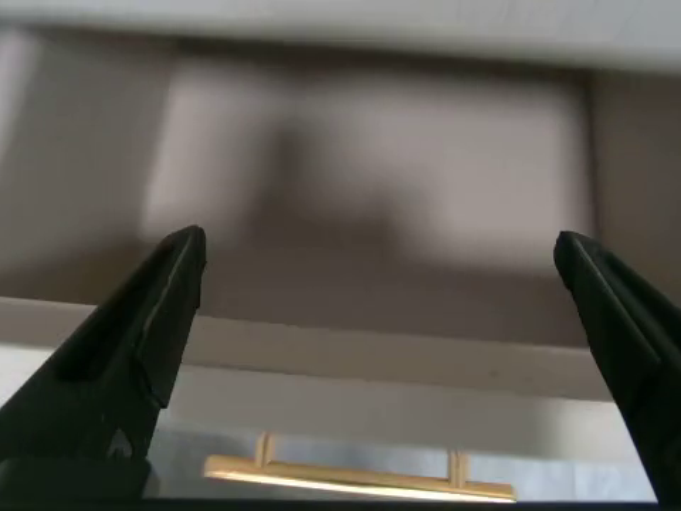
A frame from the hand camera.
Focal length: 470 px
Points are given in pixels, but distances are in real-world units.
need distance pixel x=673, y=266 to pixel x=568, y=337
Reply in plain English. Answer: They're about 3.4 inches apart.
Can you estimate how far pixel x=84, y=172 is from pixel x=371, y=183? Reply in plain English. Answer: roughly 7.1 inches
Find which of pixel x=371, y=183 and pixel x=84, y=172 lies farther from the camera. Reply in plain English. Answer: pixel x=371, y=183
